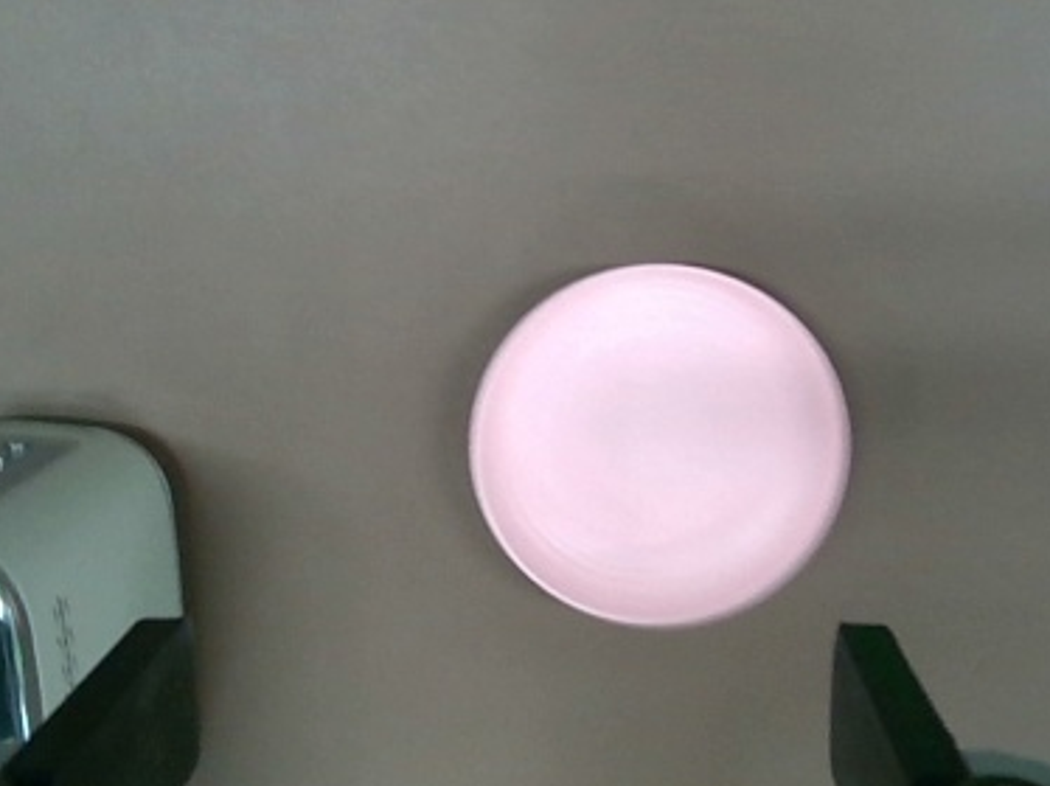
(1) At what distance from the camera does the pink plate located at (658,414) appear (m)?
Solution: 0.595
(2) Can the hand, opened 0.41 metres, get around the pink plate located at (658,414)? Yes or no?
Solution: yes
